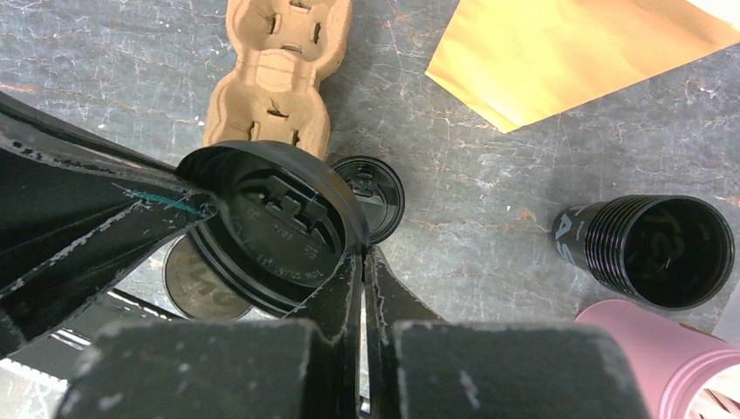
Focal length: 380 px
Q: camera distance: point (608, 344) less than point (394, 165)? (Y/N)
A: Y
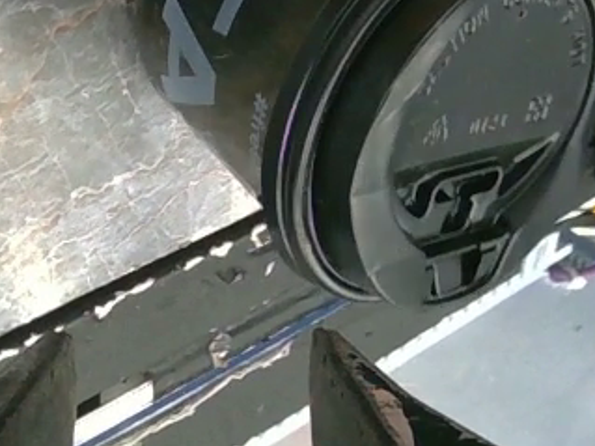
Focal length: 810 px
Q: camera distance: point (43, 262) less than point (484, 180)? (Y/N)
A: N
